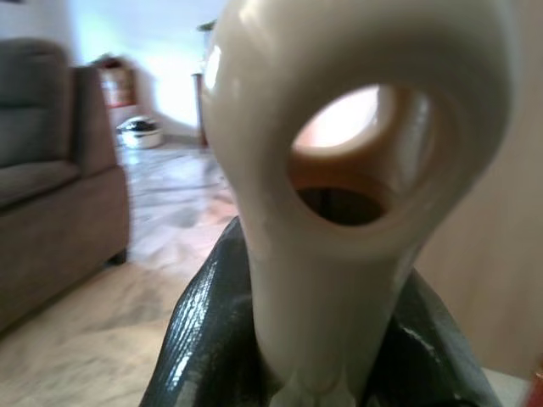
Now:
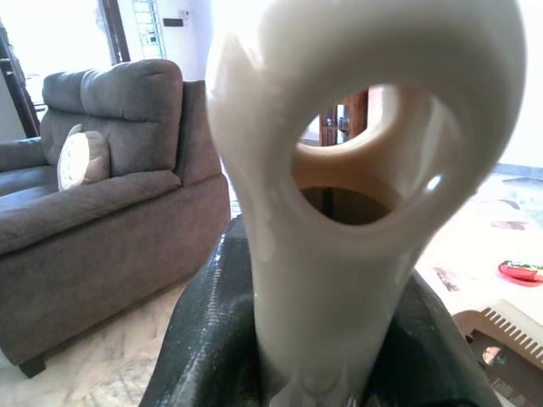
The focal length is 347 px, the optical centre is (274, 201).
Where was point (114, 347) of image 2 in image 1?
[11, 364]
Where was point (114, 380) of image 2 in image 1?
[22, 397]
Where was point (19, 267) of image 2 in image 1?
out of view
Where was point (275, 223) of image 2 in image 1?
moved
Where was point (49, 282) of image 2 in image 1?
out of view
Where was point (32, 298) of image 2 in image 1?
out of view
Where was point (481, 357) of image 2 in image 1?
hidden
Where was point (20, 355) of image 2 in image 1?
out of view
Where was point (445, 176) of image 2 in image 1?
moved
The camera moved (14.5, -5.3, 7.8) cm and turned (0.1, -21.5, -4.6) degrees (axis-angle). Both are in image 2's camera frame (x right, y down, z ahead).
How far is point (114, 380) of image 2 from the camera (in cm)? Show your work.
Match in image 1: (22, 397)
Lens distortion: small
Corrected for the turn = (22, 397) rotated by (-0.1, 21.5, 4.6) degrees = (173, 352)
Parallax in x = 173 - 114 = 59 px
Pixels from centre = 173 - 274 = -101 px
Depth = (focal length · move right - pixels from centre · move ahead) / parallax = (347 · 14.5 - (-101) · 7.8) / 59 = (5031.5 - (-787.8)) / 59 = 5819.3 / 59 = 98.6 cm
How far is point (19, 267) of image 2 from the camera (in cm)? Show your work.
Match in image 1: out of view, so can't triangulate
Depth by eye ≈ 85.1 cm
